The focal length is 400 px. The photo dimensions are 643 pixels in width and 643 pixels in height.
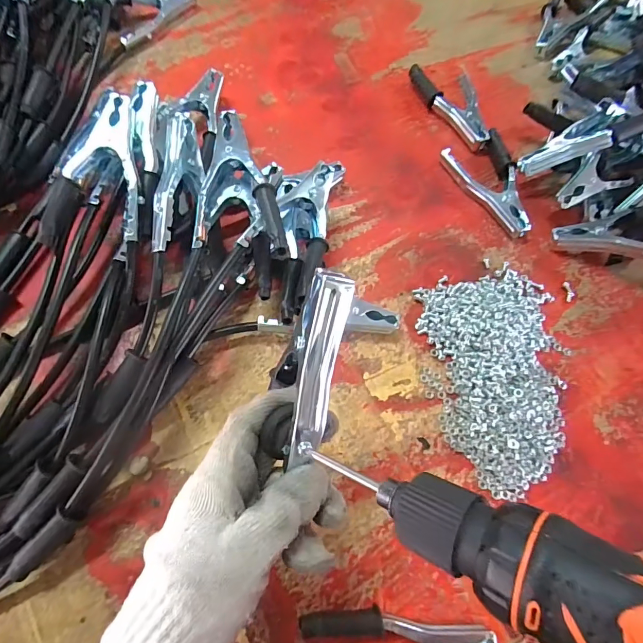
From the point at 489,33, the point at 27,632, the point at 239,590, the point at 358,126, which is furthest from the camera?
the point at 489,33

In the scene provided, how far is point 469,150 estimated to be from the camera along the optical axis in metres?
0.518

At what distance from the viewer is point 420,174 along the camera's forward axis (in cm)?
50.1

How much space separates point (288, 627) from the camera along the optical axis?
0.317m

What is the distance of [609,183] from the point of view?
1.507 feet

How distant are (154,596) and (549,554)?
0.551 ft

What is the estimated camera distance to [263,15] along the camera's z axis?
59.7 centimetres

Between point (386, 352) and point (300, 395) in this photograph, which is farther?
point (386, 352)

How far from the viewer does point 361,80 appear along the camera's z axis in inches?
21.80

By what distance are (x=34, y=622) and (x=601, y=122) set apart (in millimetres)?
749

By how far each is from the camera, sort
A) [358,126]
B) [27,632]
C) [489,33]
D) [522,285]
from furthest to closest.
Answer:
1. [489,33]
2. [358,126]
3. [522,285]
4. [27,632]

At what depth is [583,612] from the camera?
0.116 meters

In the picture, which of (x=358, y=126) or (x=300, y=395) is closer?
(x=300, y=395)

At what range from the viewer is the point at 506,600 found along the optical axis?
5.06 inches

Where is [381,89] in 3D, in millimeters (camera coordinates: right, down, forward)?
(83, -317, 552)

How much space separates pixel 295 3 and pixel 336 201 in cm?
36.8

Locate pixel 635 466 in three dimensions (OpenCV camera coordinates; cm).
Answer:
(29.3, 13.5, 37.6)

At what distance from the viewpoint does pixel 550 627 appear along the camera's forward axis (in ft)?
0.397

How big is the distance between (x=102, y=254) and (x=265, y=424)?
0.299 metres

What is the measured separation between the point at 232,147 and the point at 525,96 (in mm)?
446

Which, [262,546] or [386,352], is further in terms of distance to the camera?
[386,352]

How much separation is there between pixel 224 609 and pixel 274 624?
169 mm

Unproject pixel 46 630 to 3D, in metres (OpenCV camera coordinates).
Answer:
(-0.210, 0.236, 0.308)
